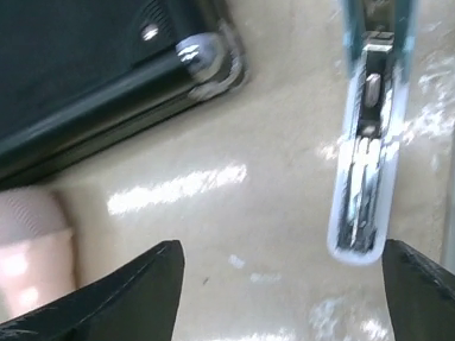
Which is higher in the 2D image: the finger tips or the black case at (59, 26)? the black case at (59, 26)
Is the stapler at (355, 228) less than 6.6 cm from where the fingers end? no
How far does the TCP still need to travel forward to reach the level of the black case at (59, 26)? 11.6 cm
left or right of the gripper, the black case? left
